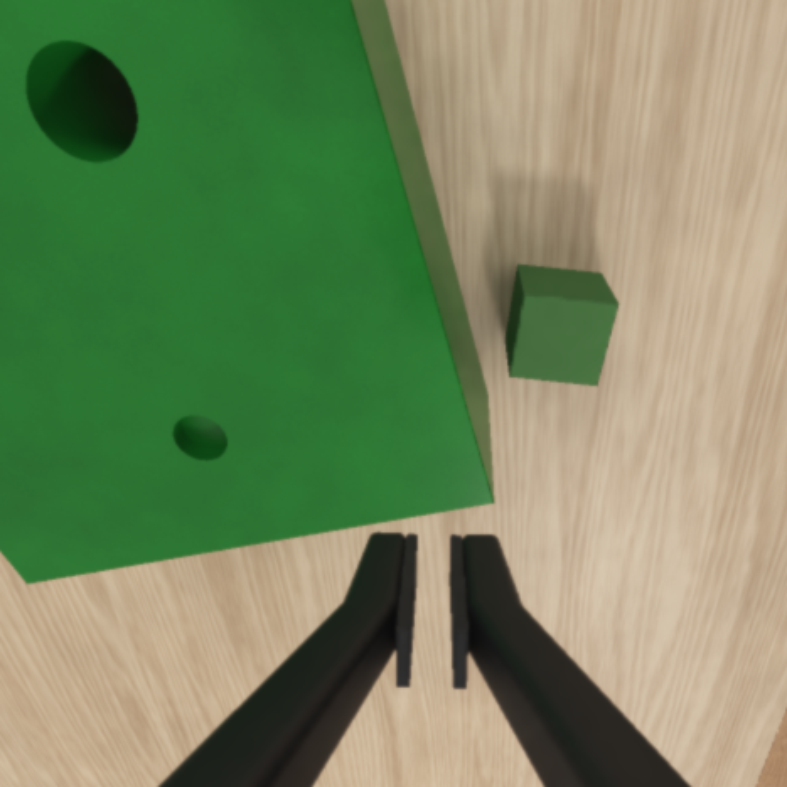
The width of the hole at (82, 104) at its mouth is 2.7 cm.
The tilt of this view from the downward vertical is 31 degrees.
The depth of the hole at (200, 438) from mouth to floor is 0.7 cm.
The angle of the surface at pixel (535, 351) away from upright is 90 degrees.
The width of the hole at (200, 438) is 1.8 cm.
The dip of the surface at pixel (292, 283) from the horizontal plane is 0 degrees.
